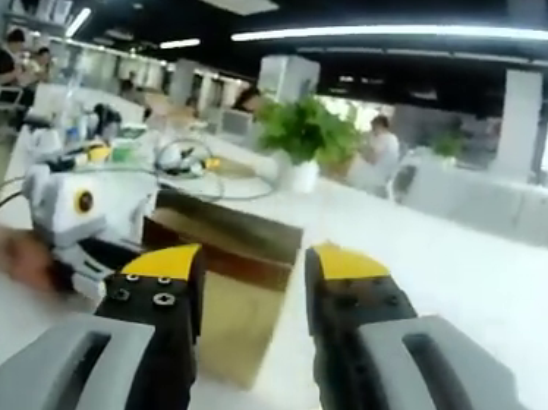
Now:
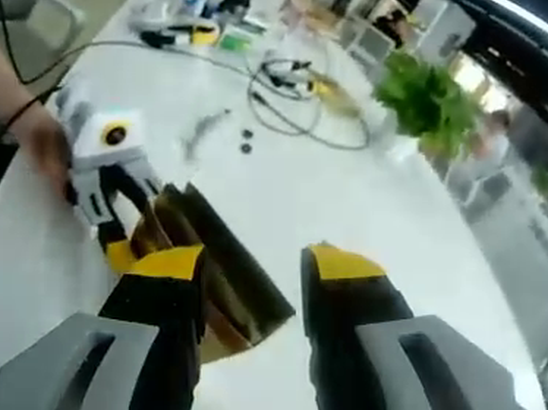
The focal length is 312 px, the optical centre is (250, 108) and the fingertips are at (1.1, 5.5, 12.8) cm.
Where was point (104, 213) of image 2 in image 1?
[103, 269]
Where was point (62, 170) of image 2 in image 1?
[45, 256]
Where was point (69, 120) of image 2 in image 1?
[39, 206]
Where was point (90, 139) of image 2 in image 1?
[65, 210]
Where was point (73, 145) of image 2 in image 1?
[52, 222]
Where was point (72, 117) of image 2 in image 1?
[41, 203]
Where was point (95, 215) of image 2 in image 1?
[96, 273]
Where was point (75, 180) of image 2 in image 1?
[63, 256]
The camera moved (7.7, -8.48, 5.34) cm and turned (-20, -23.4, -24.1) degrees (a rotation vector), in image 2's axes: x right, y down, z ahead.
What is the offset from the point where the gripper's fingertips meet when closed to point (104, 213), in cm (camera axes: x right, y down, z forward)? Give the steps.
Match in image 1: (103, 269)
Lens distortion: too large to triangulate
Estimated depth ≈ 24.5 cm
Right of the camera ≈ -13.0 cm
Down from the camera ≈ 9.3 cm
Offset = (right, down, depth) − fingertips = (-13.0, 9.3, 24.5) − (1.1, 5.5, 12.8) = (-14.1, 3.8, 11.7) cm
Is that point where the fingertips would close? no
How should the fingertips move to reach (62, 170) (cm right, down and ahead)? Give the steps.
Match in image 1: (45, 256)
Lens distortion: too large to triangulate
Estimated depth ≈ 26.9 cm
Right of the camera ≈ -19.0 cm
Down from the camera ≈ 6.2 cm
Offset = (right, down, depth) − fingertips = (-19.0, 6.2, 26.9) − (1.1, 5.5, 12.8) = (-20.1, 0.7, 14.1) cm
Is that point where the fingertips would close? no
